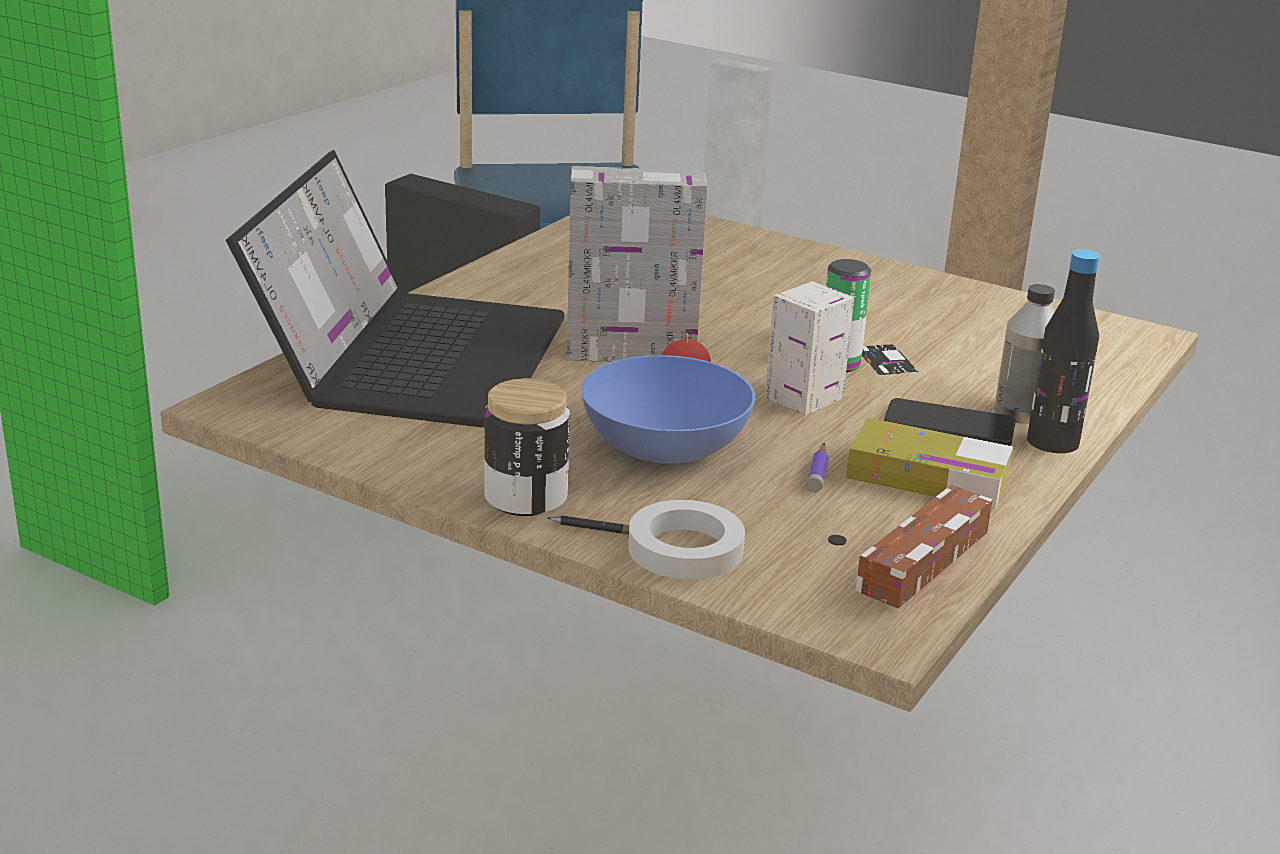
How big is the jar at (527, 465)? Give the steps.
Real size: about 14.0 cm
Endpoints: (527, 379), (527, 515)
Size in the image = 515 - 379 = 136 px
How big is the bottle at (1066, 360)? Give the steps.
Real size: about 23.8 cm
Endpoints: (1050, 452), (1086, 250)
Size in the image = sqrt((1086 - 1050)^2 + (452 - 250)^2) = 205 px
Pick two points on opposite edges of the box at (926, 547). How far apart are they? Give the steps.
Real size: about 6.0 cm
Endpoints: (904, 521), (944, 568)
Size in the image = sqrt((944 - 904)^2 + (568 - 521)^2) = 62 px
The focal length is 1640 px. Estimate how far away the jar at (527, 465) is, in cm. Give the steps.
Depth = focal length * real size / size in the image = 1640 * 14.0 / 136 = 168.8 cm
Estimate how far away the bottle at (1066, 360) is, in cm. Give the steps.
Depth = focal length * real size / size in the image = 1640 * 23.8 / 205 = 190.4 cm
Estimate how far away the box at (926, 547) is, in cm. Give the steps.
Depth = focal length * real size / size in the image = 1640 * 6.0 / 62 = 158.7 cm
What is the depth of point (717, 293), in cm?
226.3
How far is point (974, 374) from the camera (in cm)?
205.9
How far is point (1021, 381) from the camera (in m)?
1.92
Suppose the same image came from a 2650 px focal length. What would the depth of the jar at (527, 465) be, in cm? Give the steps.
Depth = focal length * real size / size in the image = 2650 * 14.0 / 136 = 272.8 cm
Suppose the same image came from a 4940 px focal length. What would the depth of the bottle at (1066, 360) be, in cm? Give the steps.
Depth = focal length * real size / size in the image = 4940 * 23.8 / 205 = 573.5 cm
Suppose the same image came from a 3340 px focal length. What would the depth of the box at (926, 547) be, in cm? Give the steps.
Depth = focal length * real size / size in the image = 3340 * 6.0 / 62 = 323.2 cm
